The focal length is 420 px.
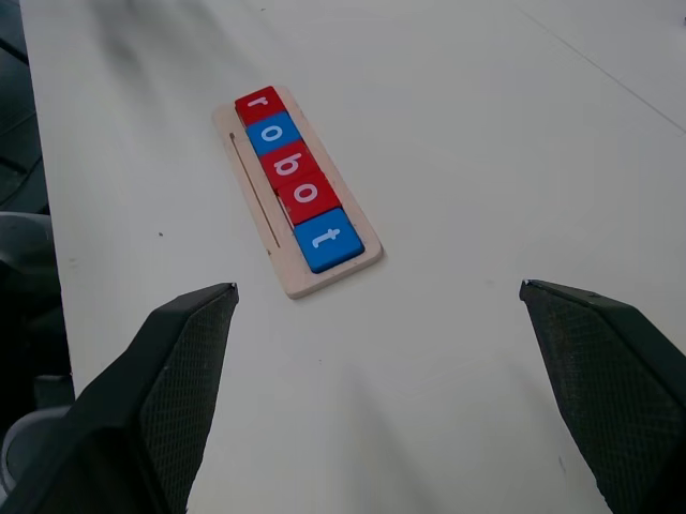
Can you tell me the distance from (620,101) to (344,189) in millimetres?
213

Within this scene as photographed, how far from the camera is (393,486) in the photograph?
0.636ft

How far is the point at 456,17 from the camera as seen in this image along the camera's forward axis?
1.200ft

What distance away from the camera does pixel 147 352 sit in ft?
0.22

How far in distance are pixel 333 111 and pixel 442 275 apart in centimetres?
15.4

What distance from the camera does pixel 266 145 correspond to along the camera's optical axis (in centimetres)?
29.5

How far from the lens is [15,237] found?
0.45m

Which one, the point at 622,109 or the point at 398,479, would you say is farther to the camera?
the point at 622,109

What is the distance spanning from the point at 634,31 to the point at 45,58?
51.8 cm

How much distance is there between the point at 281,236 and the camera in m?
0.27

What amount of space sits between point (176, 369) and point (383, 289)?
0.19m

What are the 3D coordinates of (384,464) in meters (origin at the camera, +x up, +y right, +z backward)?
(-0.098, 0.022, -0.199)

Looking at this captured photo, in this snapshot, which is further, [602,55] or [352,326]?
[602,55]

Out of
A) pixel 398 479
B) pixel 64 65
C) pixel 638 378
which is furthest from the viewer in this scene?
pixel 64 65

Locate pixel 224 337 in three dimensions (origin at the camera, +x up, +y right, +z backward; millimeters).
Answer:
(-18, -26, -96)

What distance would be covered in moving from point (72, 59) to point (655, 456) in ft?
1.60

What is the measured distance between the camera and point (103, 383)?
0.06 metres

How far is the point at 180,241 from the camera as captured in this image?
0.903ft

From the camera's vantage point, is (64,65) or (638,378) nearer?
(638,378)

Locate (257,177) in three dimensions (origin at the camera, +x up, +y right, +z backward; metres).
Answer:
(0.055, -0.055, -0.291)

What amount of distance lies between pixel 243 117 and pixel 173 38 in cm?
15.0

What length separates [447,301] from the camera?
239mm

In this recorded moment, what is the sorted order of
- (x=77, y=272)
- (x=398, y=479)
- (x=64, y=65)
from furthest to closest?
(x=64, y=65) > (x=77, y=272) > (x=398, y=479)
